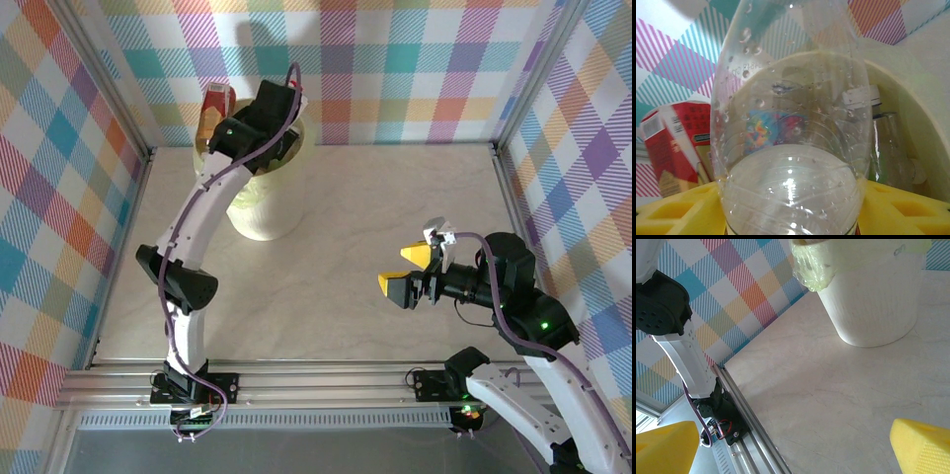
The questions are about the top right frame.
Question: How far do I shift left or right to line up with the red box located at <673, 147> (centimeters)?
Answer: Left: 10.8 centimeters

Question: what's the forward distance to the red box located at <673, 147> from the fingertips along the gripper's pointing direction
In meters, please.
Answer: ~0.078 meters

